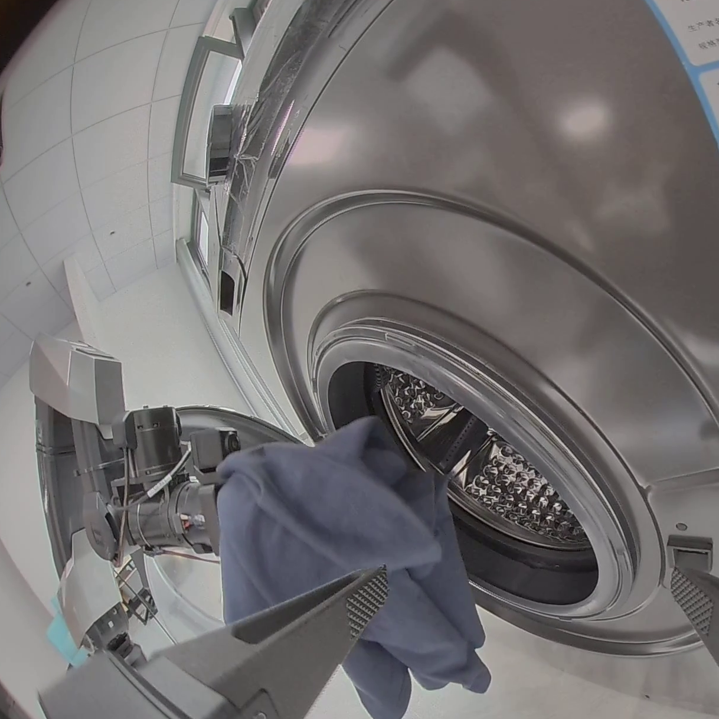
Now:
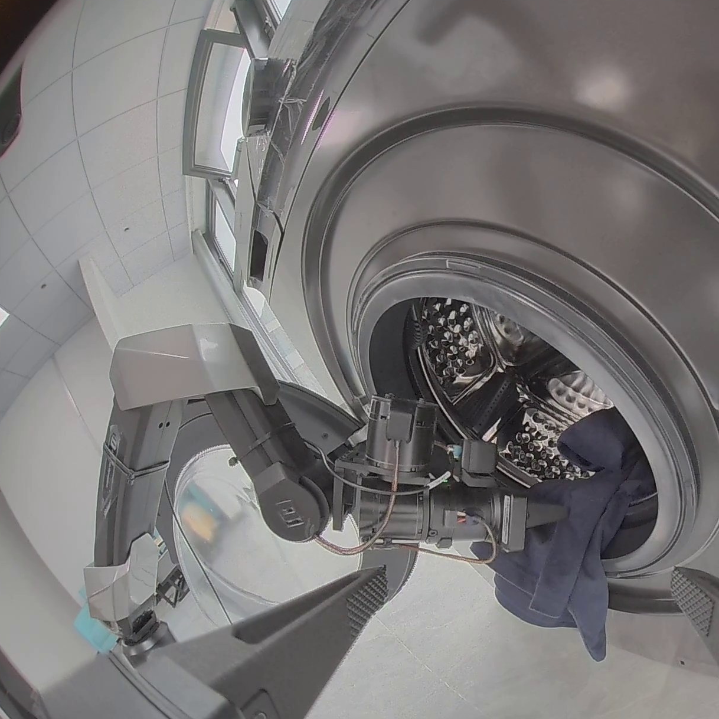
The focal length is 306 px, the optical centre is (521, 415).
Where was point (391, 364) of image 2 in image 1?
[352, 407]
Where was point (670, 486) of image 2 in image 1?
[605, 552]
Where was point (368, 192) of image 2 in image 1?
[319, 255]
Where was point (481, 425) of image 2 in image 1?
[449, 459]
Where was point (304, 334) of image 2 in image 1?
[270, 370]
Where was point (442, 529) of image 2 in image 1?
moved
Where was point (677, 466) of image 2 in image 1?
[609, 536]
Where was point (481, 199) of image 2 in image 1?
[416, 279]
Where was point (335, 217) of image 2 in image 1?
[291, 272]
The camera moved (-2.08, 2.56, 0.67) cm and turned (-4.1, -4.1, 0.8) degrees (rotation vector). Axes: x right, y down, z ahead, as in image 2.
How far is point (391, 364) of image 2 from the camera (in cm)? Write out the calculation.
In image 1: (352, 407)
Lens distortion: too large to triangulate
Depth ≈ 29.9 cm
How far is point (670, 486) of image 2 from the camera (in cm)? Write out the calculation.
In image 1: (605, 552)
Lens distortion: too large to triangulate
Depth ≈ 15.6 cm
